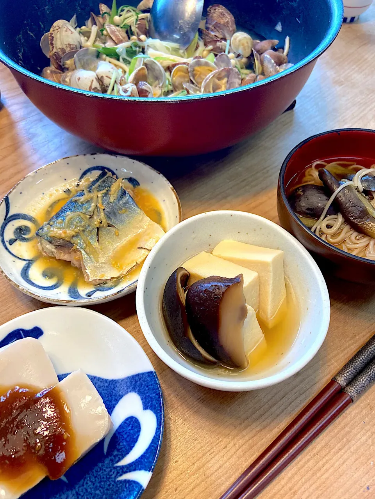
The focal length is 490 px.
Operator: Distance from camera to the point at (238, 179) minus distance to the point at (372, 221): what is it? Answer in inches. A rough figure will do.
Robot: About 3 inches
Operator: What distance separates the clam at (62, 41) from the camera? Answer in inches. A rough figure will do.
Robot: About 16 inches
Operator: Depth of the point at (355, 337) from the viewer? Answer in inches. A rough figure will do.
Robot: About 13 inches
Operator: I want to know how far the point at (115, 9) is from the camera. Answer in inches. A rough figure will do.
Robot: About 18 inches
